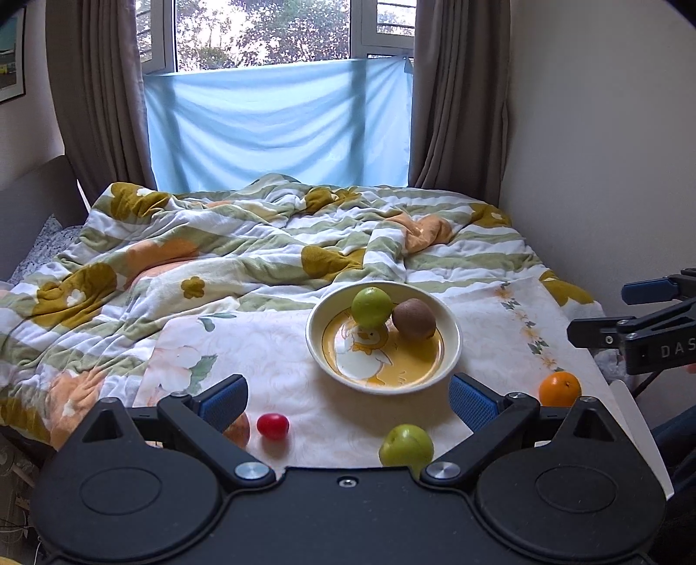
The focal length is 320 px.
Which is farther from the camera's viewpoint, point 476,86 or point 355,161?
point 355,161

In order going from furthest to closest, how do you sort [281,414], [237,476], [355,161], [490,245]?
[355,161] > [490,245] > [281,414] > [237,476]

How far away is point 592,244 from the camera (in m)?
0.80

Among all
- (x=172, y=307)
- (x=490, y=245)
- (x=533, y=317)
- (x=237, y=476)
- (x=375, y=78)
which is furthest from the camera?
(x=375, y=78)

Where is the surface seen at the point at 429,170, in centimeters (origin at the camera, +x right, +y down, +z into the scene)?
(37.5, -60.7, 136.2)

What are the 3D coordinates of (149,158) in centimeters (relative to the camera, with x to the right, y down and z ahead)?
(-90.8, -66.5, 117.4)

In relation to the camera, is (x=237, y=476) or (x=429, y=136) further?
(x=429, y=136)

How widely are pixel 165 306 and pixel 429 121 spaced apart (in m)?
1.26

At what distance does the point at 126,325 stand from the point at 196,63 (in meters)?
1.23

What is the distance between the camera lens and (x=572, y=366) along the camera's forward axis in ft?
1.23

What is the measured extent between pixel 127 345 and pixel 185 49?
134.3cm

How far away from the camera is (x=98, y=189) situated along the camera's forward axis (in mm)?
1142

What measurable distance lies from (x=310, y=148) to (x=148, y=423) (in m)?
1.53

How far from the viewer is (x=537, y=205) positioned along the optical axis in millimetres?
1070

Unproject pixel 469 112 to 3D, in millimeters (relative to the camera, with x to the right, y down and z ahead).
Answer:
(536, -843, 1182)

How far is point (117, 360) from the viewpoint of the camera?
1.957ft

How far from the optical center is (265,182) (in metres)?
1.25

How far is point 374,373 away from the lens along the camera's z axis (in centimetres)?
37.6

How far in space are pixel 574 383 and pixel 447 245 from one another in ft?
2.40

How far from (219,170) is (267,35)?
0.70 metres

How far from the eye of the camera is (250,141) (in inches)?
52.63

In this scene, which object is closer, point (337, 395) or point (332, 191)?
point (337, 395)

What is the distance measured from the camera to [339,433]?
0.32 m
